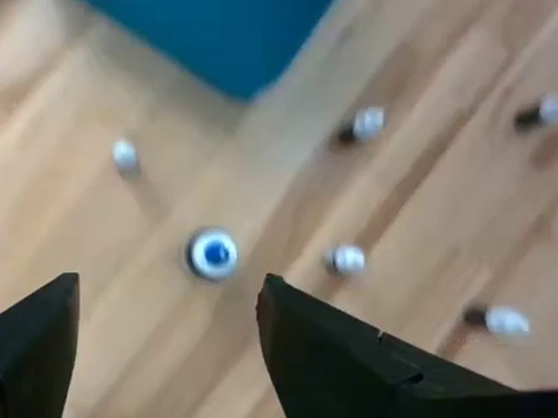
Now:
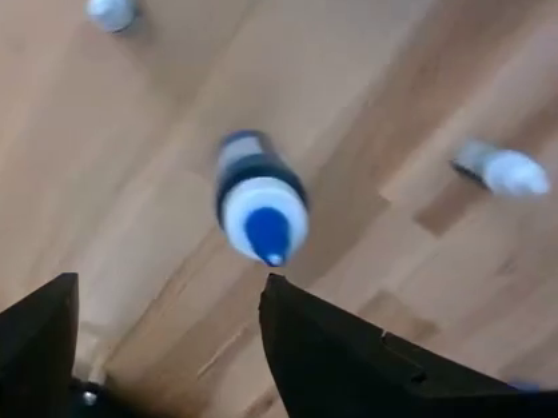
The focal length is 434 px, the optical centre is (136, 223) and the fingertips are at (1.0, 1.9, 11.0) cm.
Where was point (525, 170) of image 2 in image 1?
[357, 253]
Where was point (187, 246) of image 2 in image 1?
[156, 318]
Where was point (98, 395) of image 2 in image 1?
out of view
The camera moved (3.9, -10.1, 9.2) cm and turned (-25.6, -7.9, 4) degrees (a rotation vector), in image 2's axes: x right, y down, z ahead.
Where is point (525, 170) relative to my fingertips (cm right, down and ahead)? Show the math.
Match in image 1: (357, 253)
Lens distortion: small
Corrected for the turn = (357, 253) rotated by (25.6, 7.9, -4) degrees = (458, 22)
Shift in y = 22 − 170 = -148 px
Pixels from centre = 22 − 223 = -201 px
Depth = (focal length × move down − pixels from centre × move ahead) / shift = (434 × (-10.1) − (-201) × 9.2) / (-148) = (-4383.4 − (-1849.2)) / (-148) = -2534.2 / (-148) = 17.1 cm
Right of the camera ≈ 15.5 cm
Down from the camera ≈ -2.1 cm
From the fingertips = (right, down, depth) − fingertips = (15.5, -2.1, 17.1) − (1.0, 1.9, 11.0) = (14.5, -4.0, 6.1) cm
Is that point where the fingertips would close? no
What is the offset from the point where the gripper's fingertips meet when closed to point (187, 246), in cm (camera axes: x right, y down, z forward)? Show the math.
Match in image 1: (156, 318)
Lens distortion: small
Corrected for the turn = (156, 318) rotated by (25.6, 7.9, -4) degrees = (218, 117)
Shift in y = 117 − 246 = -129 px
Pixels from centre = 117 − 223 = -106 px
Depth = (focal length × move down − pixels from centre × move ahead) / shift = (434 × (-10.1) − (-106) × 9.2) / (-129) = (-4383.4 − (-975.2)) / (-129) = -3408.2 / (-129) = 26.4 cm
Right of the camera = (x − centre x) × depth / focal length = (187 − 136) × 26.4 / 434 = 3.1 cm
Down from the camera = (y − centre y) × depth / focal length = (246 − 223) × 26.4 / 434 = 1.4 cm
From the fingertips = (right, down, depth) − fingertips = (3.1, 1.4, 26.4) − (1.0, 1.9, 11.0) = (2.1, -0.5, 15.4) cm
Is that point where the fingertips would close? no
